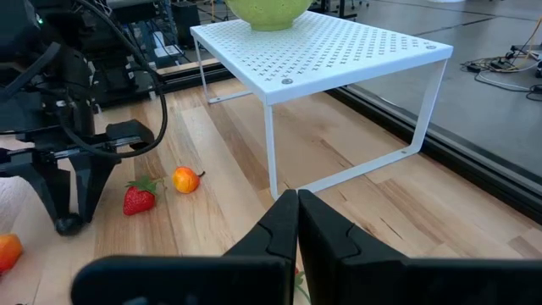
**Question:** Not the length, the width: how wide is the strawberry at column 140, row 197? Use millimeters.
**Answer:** 31 millimeters

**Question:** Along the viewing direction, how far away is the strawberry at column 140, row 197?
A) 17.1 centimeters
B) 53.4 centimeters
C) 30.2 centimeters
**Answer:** C

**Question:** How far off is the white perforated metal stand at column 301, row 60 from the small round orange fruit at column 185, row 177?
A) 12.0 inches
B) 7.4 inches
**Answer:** B

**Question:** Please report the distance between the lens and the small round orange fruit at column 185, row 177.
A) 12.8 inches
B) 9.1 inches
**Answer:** A

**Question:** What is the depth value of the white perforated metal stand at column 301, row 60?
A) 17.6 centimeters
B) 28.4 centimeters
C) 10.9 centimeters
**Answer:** B

